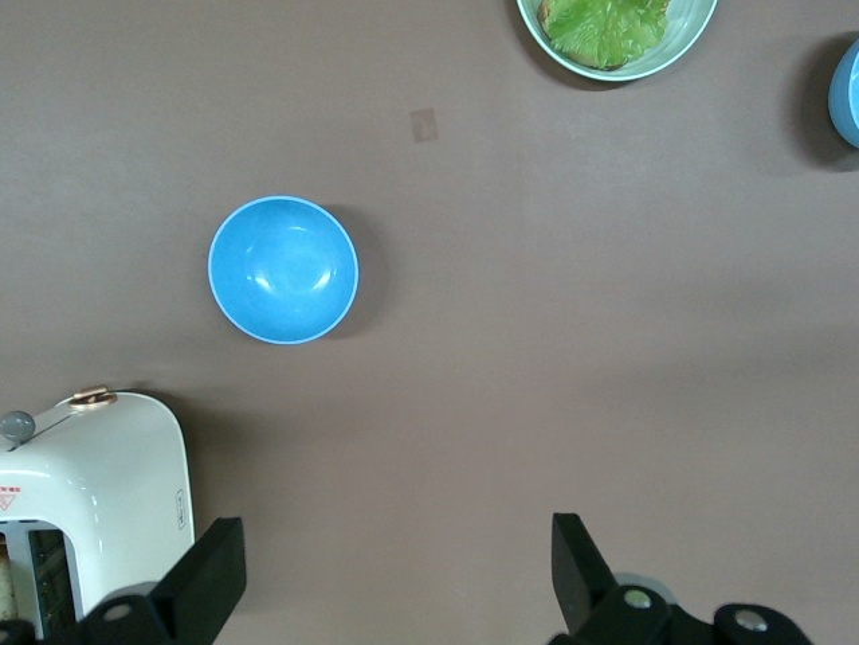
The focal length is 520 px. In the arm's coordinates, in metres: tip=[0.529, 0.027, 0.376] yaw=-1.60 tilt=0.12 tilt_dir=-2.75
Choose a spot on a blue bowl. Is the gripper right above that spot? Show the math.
Blue bowl: pixel (282, 255)
Going straight down, the gripper lands at: (405, 317)
Error right in the picture ≈ -0.121 m
Error up in the picture ≈ 0.067 m
Picture right, in the arm's axes = (cos(yaw), sin(yaw)) = (cos(-1.60), sin(-1.60)) = (-0.029, -1.000)
Picture up, in the arm's axes = (-sin(yaw), cos(yaw)) = (1.000, -0.029)
Move = error right × picture right + error up × picture up = -0.121 × (-0.029, -1.000) + 0.067 × (1.000, -0.029) = (0.071, 0.119) m
Target = tip + move = (0.529, 0.027) + (0.071, 0.119) = (0.600, 0.146) m
Distance to move = √(0.071² + 0.119²) = 0.139 m
Lined up (within 0.02 m)? 0.139 ≥ 0.02, so no
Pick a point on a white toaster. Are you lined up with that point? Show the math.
White toaster: pixel (97, 523)
Going straight down, the gripper lands at: (405, 317)
Error right in the picture ≈ -0.241 m
Error up in the picture ≈ -0.125 m
Picture right, in the arm's axes = (cos(yaw), sin(yaw)) = (cos(-1.60), sin(-1.60)) = (-0.029, -1.000)
Picture up, in the arm's axes = (-sin(yaw), cos(yaw)) = (1.000, -0.029)
Move = error right × picture right + error up × picture up = -0.241 × (-0.029, -1.000) + (-0.125) × (1.000, -0.029) = (-0.118, 0.245) m
Target = tip + move = (0.529, 0.027) + (-0.118, 0.245) = (0.411, 0.272) m
Distance to move = √((-0.118)² + 0.245²) = 0.272 m
Lined up (within 0.02 m)? 0.272 ≥ 0.02, so no
